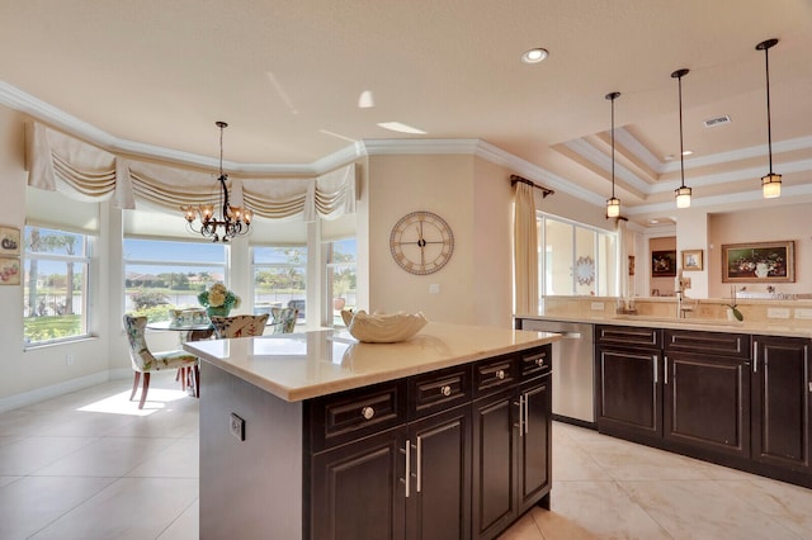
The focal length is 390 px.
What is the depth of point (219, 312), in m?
4.191
